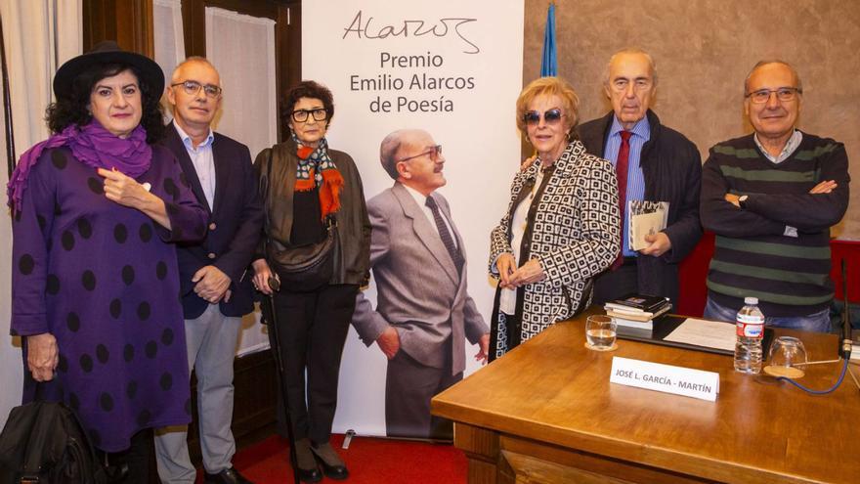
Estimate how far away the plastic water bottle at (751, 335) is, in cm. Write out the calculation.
Edge pixels: (751, 297), (747, 373)
Actual size across the view ≈ 19.9 cm
Size in pixels = √((751 - 747)² + (373 - 297)²) = 76 px
Focal length ≈ 660 px
Depth = focal length · actual size / size in pixels = 660 · 19.9 / 76 = 172.8 cm
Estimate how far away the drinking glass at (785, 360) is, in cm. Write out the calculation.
Edge pixels: (766, 358), (807, 358)
Actual size across the view ≈ 10.9 cm
Size in pixels = 807 - 766 = 41 px
Depth = focal length · actual size / size in pixels = 660 · 10.9 / 41 = 175.5 cm
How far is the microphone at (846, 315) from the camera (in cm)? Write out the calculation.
Edge pixels: (843, 258), (847, 360)
Actual size across the view ≈ 27.4 cm
Size in pixels = √((847 - 843)² + (360 - 258)²) = 102 px
Depth = focal length · actual size / size in pixels = 660 · 27.4 / 102 = 177.3 cm
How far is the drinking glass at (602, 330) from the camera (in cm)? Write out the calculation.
Edge pixels: (600, 314), (600, 351)
Actual size across the view ≈ 10.6 cm
Size in pixels = 351 - 314 = 37 px
Depth = focal length · actual size / size in pixels = 660 · 10.6 / 37 = 189.1 cm
